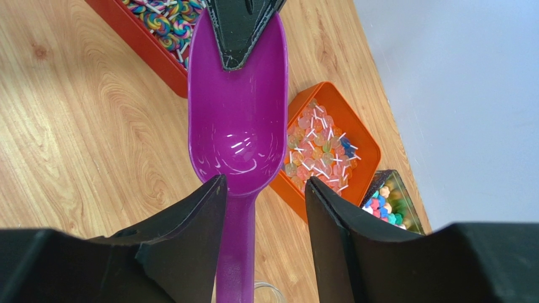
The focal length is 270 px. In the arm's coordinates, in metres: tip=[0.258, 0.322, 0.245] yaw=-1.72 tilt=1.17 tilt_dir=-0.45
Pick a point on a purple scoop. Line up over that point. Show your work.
Purple scoop: pixel (237, 126)
Spot straight below the gripper: (252, 183)
Gap right in the image ≈ -0.006 m
Gap up in the image ≈ 0.037 m
Image right, in the arm's axes = (cos(yaw), sin(yaw)) = (cos(-1.72), sin(-1.72)) = (-0.149, -0.989)
Image up, in the arm's axes = (-sin(yaw), cos(yaw)) = (0.989, -0.149)
Move = gap right × image right + gap up × image up = -0.006 × (-0.149, -0.989) + 0.037 × (0.989, -0.149) = (0.037, 0.000) m
Target = tip + move = (0.258, 0.322) + (0.037, 0.000) = (0.295, 0.322) m
Length of the move = √(0.037² + 0.000²) = 0.037 m
Lined up already (within 0.02 m)? 0.037 ≥ 0.02, so no
